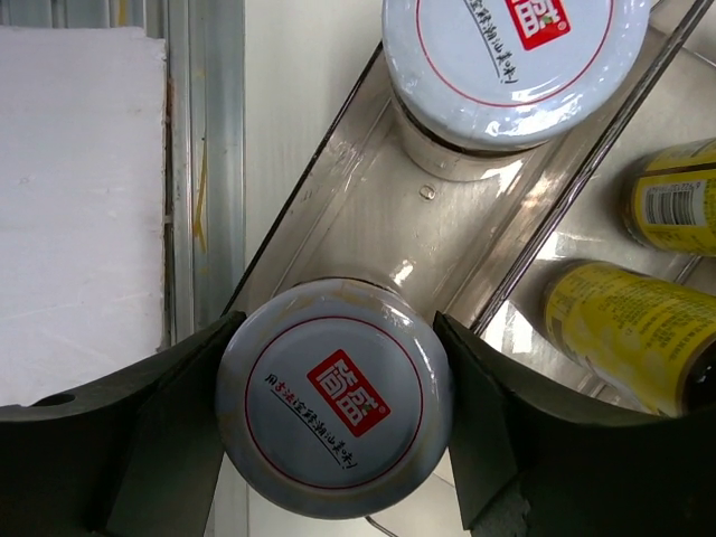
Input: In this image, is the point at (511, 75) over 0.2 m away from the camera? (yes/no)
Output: No.
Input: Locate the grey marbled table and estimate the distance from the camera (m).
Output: I'd need a view that shows the grey marbled table, and this one doesn't.
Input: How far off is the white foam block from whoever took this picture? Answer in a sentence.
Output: The estimated depth of the white foam block from the camera is 0.216 m.
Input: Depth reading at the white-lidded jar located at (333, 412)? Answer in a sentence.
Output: From the lens, the white-lidded jar located at (333, 412) is about 0.103 m away.
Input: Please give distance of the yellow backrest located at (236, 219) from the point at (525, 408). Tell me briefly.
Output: I can't spot any yellow backrest.
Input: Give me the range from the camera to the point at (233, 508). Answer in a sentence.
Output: The distance from the camera to the point at (233, 508) comes out to 0.229 m.
